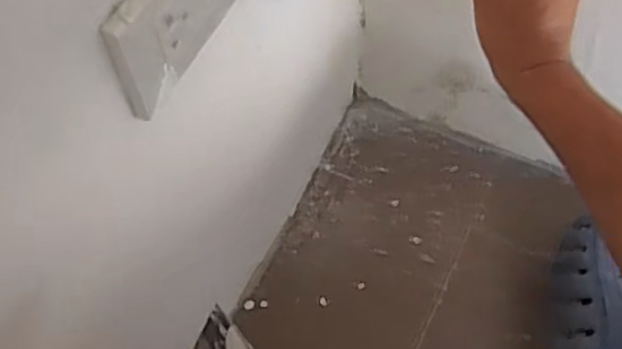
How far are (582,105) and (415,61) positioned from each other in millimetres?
311

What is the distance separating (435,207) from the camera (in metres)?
0.737

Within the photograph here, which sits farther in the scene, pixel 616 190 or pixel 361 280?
pixel 361 280

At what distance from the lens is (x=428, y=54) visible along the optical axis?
722 millimetres

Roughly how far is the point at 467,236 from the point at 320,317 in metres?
0.174

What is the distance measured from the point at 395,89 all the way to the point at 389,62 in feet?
0.125

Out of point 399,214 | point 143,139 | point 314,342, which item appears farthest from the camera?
point 399,214

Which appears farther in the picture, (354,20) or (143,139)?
(354,20)

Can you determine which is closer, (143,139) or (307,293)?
(143,139)

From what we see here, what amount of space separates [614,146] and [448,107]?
1.132 feet

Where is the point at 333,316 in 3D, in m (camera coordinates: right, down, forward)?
(0.022, 0.138, 0.669)

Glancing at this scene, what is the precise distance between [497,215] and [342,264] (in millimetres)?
170

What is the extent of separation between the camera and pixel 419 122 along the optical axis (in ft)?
2.631

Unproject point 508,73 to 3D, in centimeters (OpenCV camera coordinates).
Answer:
(13.4, -6.7, 48.3)

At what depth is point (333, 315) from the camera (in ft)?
2.198

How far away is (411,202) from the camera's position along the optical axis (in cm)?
74.1

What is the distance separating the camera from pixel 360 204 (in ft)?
2.428

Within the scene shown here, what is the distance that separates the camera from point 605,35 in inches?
23.01

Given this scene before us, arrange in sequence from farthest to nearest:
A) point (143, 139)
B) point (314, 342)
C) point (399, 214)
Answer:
point (399, 214)
point (314, 342)
point (143, 139)

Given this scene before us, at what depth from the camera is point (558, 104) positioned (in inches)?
17.81

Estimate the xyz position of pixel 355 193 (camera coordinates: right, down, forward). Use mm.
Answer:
(48, 22, 748)

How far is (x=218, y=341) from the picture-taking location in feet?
1.274

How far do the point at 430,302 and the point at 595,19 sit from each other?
290 mm
